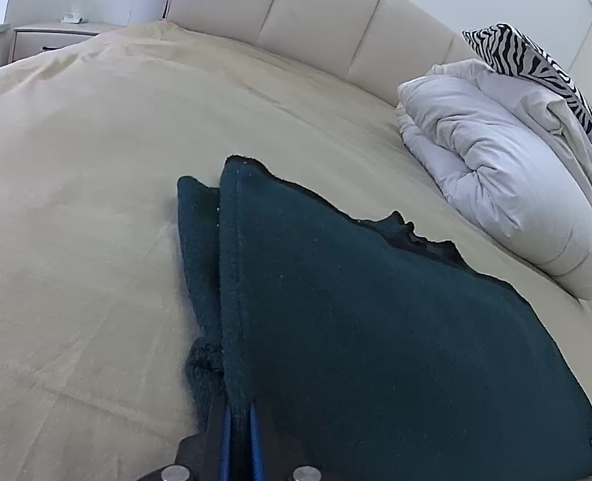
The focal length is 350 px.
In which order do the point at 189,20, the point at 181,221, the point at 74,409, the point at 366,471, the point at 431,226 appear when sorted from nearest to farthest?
the point at 74,409 → the point at 366,471 → the point at 181,221 → the point at 431,226 → the point at 189,20

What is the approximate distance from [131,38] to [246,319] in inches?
35.65

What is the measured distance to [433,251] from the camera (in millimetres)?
348

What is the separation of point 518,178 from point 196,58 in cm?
66.4

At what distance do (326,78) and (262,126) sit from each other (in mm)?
1084

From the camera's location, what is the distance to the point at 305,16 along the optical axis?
1386 mm

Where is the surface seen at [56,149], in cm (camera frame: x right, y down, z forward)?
(-16.8, -7.7, 21.0)

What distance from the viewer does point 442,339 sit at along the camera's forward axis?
0.21 metres

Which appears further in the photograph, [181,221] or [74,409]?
[181,221]

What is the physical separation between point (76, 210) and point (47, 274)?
0.05 metres

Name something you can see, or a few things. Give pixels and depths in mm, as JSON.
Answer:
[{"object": "cloth", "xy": [381, 329], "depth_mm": 189}]

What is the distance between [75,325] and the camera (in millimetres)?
118

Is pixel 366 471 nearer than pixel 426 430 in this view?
Yes

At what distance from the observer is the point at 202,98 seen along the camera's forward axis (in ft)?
1.44

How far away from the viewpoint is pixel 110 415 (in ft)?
0.32

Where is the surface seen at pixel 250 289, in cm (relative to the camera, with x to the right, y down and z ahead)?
(-2.2, 2.3, 16.6)

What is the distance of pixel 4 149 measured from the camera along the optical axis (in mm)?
184

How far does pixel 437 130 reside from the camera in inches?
29.09
